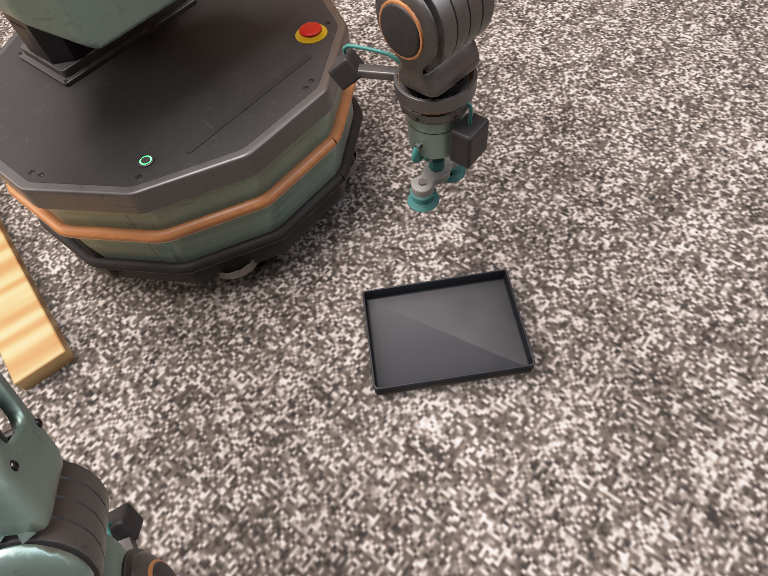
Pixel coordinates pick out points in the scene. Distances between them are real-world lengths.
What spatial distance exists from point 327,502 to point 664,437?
1.415ft

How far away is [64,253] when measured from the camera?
0.94 metres

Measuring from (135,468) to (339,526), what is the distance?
29.0 cm

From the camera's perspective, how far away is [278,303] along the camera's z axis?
0.84 metres

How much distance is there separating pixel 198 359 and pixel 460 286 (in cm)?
40.9

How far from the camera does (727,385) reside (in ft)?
2.30

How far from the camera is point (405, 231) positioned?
2.920 ft

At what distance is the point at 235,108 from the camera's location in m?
0.70

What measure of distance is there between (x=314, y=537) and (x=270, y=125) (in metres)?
0.51

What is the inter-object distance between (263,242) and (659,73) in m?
0.83

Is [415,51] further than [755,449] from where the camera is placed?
No

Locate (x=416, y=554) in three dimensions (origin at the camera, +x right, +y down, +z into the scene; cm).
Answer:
(3.8, 31.3, 62.9)

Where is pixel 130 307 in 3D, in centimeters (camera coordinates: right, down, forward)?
(-40.7, 3.1, 86.0)

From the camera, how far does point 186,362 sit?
796 millimetres

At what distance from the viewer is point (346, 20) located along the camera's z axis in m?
1.24

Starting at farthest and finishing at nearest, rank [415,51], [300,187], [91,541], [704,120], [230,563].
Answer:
[704,120]
[300,187]
[230,563]
[415,51]
[91,541]

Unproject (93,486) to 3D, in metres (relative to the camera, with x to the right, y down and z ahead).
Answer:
(-0.169, 0.116, 0.312)

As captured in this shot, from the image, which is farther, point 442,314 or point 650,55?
point 650,55

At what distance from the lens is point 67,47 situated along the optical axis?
0.75 meters

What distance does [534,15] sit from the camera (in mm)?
1183

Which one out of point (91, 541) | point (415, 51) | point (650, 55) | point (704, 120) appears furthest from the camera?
point (650, 55)

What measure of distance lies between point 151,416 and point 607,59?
3.477 feet

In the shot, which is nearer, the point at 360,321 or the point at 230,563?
the point at 230,563
